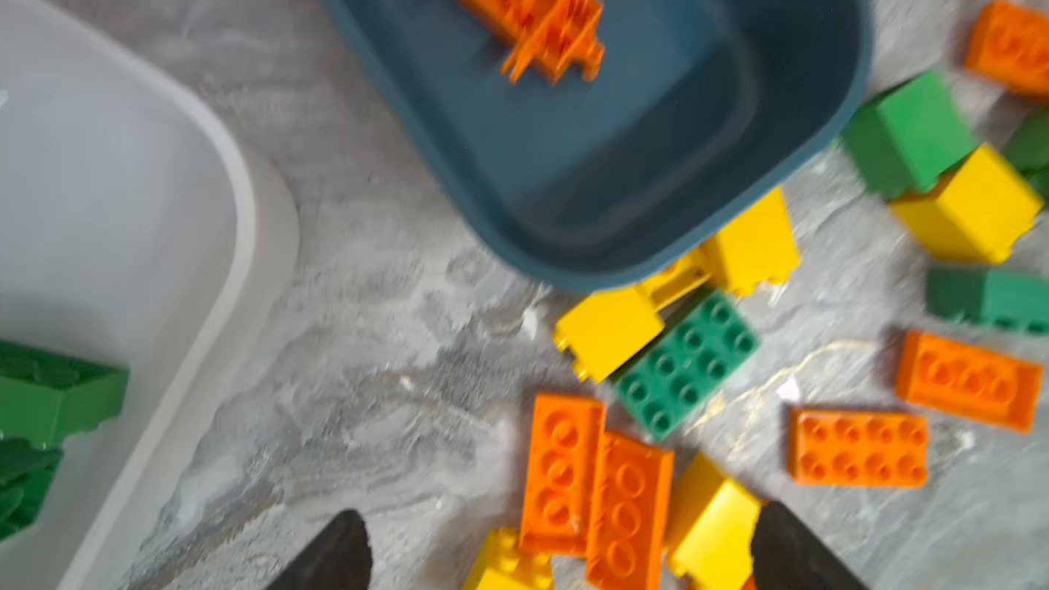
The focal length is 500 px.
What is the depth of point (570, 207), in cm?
23.0
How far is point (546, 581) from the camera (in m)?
0.209
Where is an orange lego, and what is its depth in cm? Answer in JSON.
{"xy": [532, 1], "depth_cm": 21.1}
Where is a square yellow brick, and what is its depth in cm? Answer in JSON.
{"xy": [979, 209], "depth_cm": 21.7}
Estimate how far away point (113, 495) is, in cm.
15.4
